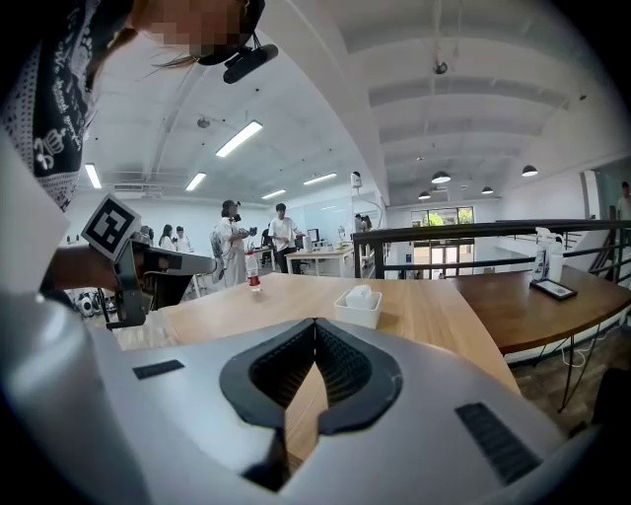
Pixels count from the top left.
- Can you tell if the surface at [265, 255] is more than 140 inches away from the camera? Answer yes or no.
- Yes.
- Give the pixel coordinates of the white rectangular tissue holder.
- [360, 304]
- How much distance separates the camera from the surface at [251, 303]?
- 24.3 inches.
